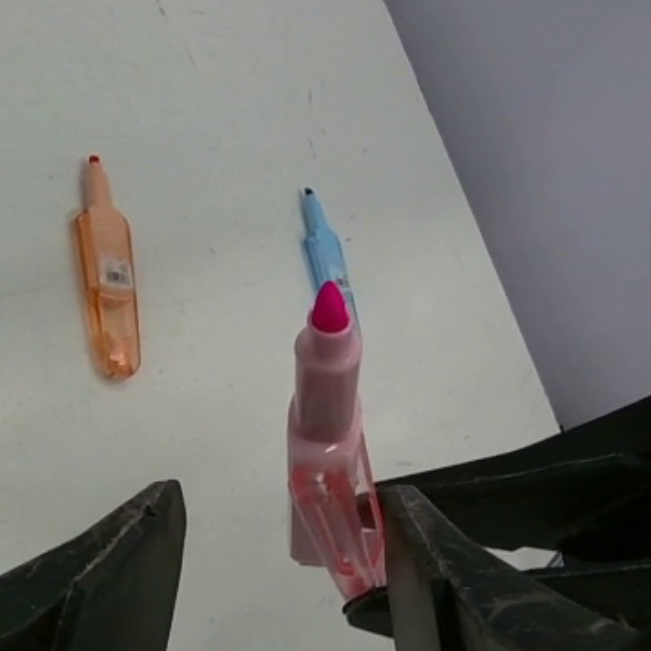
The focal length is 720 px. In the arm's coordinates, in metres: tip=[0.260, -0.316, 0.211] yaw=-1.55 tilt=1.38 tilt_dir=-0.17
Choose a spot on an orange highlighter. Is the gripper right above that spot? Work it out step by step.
Orange highlighter: at (99, 228)
Where the gripper would land: (281, 499)
Error right in the picture: about 0.028 m (as if seen from straight overhead; perspective puts the point's pixel left of the landing spot)
Error up in the picture: about 0.179 m
Picture right, in the arm's axes = (cos(yaw), sin(yaw)) = (cos(-1.55), sin(-1.55)) = (0.021, -1.000)
Picture up, in the arm's axes = (-sin(yaw), cos(yaw)) = (1.000, 0.021)
Move = error right * picture right + error up * picture up = 0.028 * (0.021, -1.000) + 0.179 * (1.000, 0.021) = (0.180, -0.024) m
New position = tip + move = (0.260, -0.316) + (0.180, -0.024) = (0.440, -0.340) m
Length of the move = sqrt(0.180^2 + (-0.024)^2) = 0.182 m
Lined up (within 0.02 m)? 0.182 >= 0.02, so no
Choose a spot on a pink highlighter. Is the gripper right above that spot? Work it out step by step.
Pink highlighter: at (334, 535)
Where the gripper would land: (281, 499)
Error right in the picture: about 0.006 m
Error up in the picture: about -0.009 m
Picture right, in the arm's axes = (cos(yaw), sin(yaw)) = (cos(-1.55), sin(-1.55)) = (0.021, -1.000)
Picture up, in the arm's axes = (-sin(yaw), cos(yaw)) = (1.000, 0.021)
Move = error right * picture right + error up * picture up = 0.006 * (0.021, -1.000) + (-0.009) * (1.000, 0.021) = (-0.009, -0.006) m
New position = tip + move = (0.260, -0.316) + (-0.009, -0.006) = (0.251, -0.322) m
Length of the move = sqrt((-0.009)^2 + (-0.006)^2) = 0.011 m
Lined up (within 0.02 m)? 0.011 < 0.02, so yes
